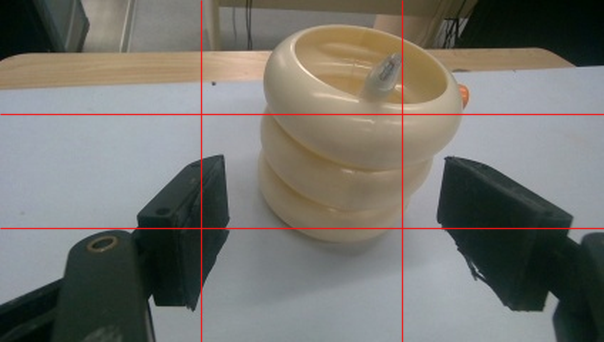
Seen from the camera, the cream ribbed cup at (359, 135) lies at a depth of 13.1 centimetres.
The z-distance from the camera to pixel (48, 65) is 30.9 centimetres.
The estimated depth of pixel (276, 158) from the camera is 16.5 centimetres.
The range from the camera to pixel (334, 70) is 19.9 centimetres.
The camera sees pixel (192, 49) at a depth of 154.8 centimetres.
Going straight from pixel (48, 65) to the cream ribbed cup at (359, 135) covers 34.4 centimetres.
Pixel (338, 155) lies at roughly 13.9 centimetres from the camera.
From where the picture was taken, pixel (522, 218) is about 7.1 centimetres away.
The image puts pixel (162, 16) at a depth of 176.3 centimetres.
